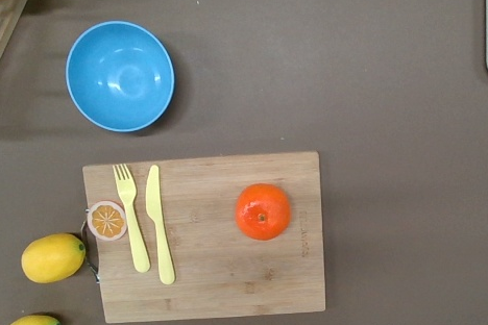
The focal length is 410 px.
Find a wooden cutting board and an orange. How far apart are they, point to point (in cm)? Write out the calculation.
Wooden cutting board: at (232, 274), depth ≈ 58.9 cm
Orange: at (262, 206), depth ≈ 51.3 cm
Offset across the image ≈ 11.3 cm
Depth offset = 58.9 - 51.3 = 7.6 cm
Distance = √(offset across the image² + depth offset²) = √(11.3² + 7.6²) = 13.6 cm
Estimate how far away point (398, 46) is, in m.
0.547
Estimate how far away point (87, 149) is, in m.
0.568
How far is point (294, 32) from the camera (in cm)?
54.4
